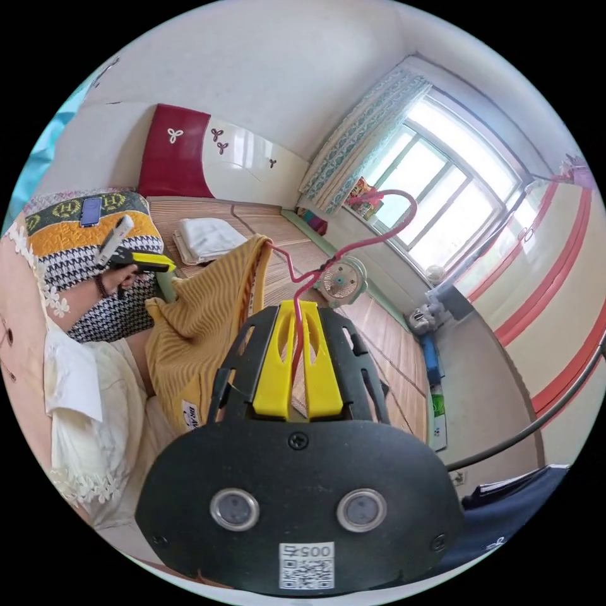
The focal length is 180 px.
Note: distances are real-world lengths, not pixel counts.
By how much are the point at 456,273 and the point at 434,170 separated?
138.3cm

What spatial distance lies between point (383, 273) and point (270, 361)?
2155mm

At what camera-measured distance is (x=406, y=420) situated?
2.600ft

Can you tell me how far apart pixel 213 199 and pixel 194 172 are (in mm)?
263

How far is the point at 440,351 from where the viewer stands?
1594 millimetres

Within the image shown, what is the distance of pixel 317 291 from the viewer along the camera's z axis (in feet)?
3.82

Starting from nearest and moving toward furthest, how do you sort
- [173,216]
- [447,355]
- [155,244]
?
[155,244], [173,216], [447,355]

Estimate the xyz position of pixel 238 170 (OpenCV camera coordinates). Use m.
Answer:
(-0.489, -0.990, 1.020)

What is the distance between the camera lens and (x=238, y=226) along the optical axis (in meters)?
1.15

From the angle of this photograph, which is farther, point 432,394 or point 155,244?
point 432,394

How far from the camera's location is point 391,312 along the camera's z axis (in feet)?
5.78

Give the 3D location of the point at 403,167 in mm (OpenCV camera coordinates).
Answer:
(1226, -1735, 1613)

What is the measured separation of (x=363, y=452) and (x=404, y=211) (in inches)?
97.99

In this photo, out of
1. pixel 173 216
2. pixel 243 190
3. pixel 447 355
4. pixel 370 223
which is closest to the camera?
pixel 173 216

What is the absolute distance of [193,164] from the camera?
0.71 metres

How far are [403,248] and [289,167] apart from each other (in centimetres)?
163.1

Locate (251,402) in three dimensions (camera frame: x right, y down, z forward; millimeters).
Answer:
(-21, 37, 61)

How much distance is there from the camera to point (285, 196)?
172.3 cm

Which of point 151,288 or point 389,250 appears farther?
point 389,250

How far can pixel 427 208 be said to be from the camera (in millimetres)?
1702

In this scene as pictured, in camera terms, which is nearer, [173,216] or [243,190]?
[173,216]

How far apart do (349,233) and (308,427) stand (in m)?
2.16

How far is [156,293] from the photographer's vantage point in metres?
0.66
